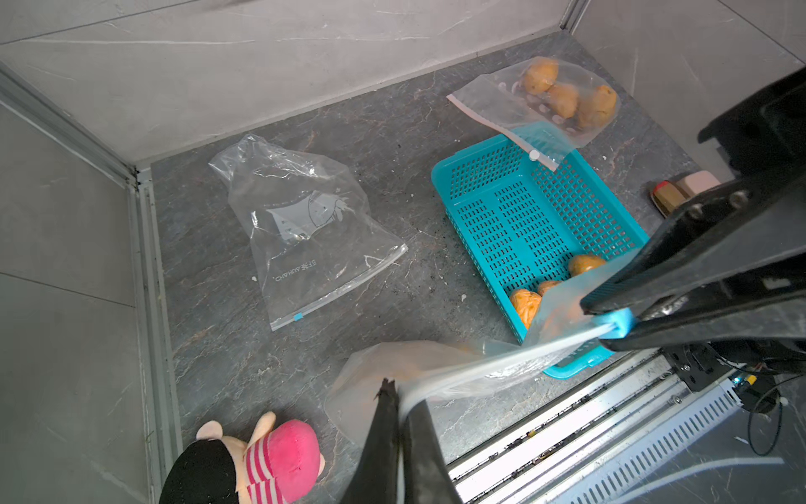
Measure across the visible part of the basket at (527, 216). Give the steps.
Physical size ≈ 27.9 cm
Edge pixels: (470, 147), (566, 267)
Apparent size = √((566 − 470)² + (267 − 147)²) = 154 px
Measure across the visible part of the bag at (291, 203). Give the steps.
Physical size ≈ 32.4 cm
Edge pixels: (254, 135), (342, 294)
Apparent size = √((342 − 254)² + (294 − 135)²) = 182 px
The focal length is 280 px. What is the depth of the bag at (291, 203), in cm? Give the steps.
Distance from the camera = focal length × physical size / apparent size = 280 × 32.4 / 182 = 49.8 cm
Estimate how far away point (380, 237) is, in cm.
54.0
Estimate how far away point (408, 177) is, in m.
0.598
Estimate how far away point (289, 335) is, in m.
0.474
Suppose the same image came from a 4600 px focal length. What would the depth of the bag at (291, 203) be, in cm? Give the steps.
Distance from the camera = focal length × physical size / apparent size = 4600 × 32.4 / 182 = 818.9 cm
